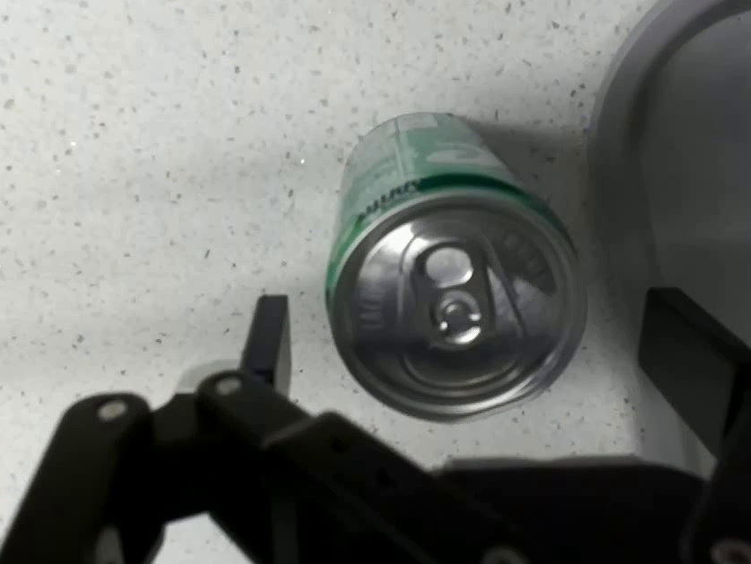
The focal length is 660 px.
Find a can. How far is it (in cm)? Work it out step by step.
Pixel: (455, 290)
Edges: (325, 292), (566, 235)
Span in the image = √((566 - 325)² + (292 - 235)²) = 248 px
Actual span ≈ 5.1 cm
Depth = focal length · actual span / span in the image = 660 · 5.1 / 248 = 13.6 cm
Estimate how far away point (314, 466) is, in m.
0.086
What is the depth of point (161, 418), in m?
0.114
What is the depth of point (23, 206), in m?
0.242
